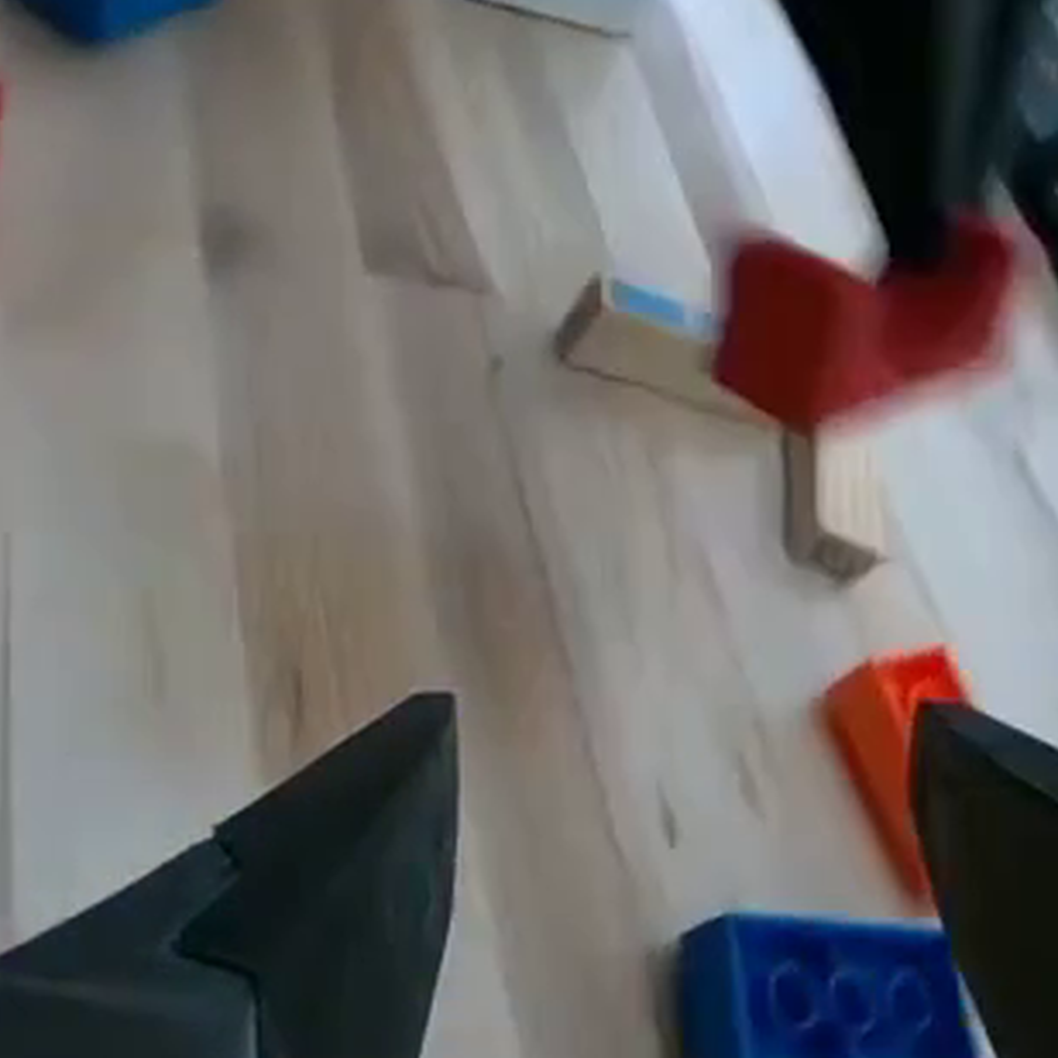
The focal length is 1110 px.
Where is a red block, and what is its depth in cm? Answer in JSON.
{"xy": [836, 341], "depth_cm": 19.6}
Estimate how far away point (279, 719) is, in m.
0.224
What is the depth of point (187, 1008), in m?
0.052
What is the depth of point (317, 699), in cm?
23.1
